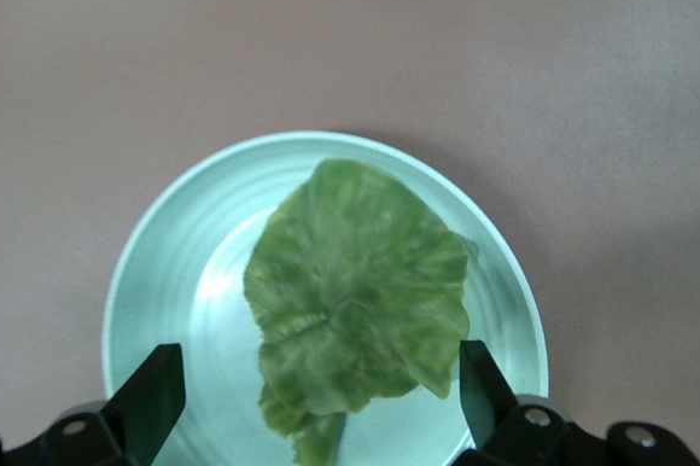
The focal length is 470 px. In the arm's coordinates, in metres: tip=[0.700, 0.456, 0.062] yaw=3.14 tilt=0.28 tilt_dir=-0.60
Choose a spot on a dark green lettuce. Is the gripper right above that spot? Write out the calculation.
Dark green lettuce: at (359, 304)
Where the gripper would land: (347, 322)
Error right in the image: about 0.005 m
Error up in the image: about 0.007 m
Image right, in the arm's axes = (cos(yaw), sin(yaw)) = (cos(3.14), sin(3.14)) = (-1.000, 0.002)
Image up, in the arm's axes = (-sin(yaw), cos(yaw)) = (-0.002, -1.000)
Move = error right * image right + error up * image up = 0.005 * (-1.000, 0.002) + 0.007 * (-0.002, -1.000) = (-0.005, -0.007) m
New position = tip + move = (0.700, 0.456) + (-0.005, -0.007) = (0.695, 0.449) m
Distance to move = sqrt((-0.005)^2 + (-0.007)^2) = 0.009 m
Lined up (within 0.02 m)? 0.009 < 0.02, so yes
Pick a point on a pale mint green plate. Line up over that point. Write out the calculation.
Pale mint green plate: at (170, 249)
Where the gripper would land: (347, 322)
Error right in the image: about -0.088 m
Error up in the image: about 0.029 m
Image right, in the arm's axes = (cos(yaw), sin(yaw)) = (cos(3.14), sin(3.14)) = (-1.000, 0.002)
Image up, in the arm's axes = (-sin(yaw), cos(yaw)) = (-0.002, -1.000)
Move = error right * image right + error up * image up = -0.088 * (-1.000, 0.002) + 0.029 * (-0.002, -1.000) = (0.088, -0.029) m
New position = tip + move = (0.700, 0.456) + (0.088, -0.029) = (0.788, 0.427) m
Distance to move = sqrt(0.088^2 + (-0.029)^2) = 0.093 m
Already lined up (within 0.02 m)? 0.093 >= 0.02, so no
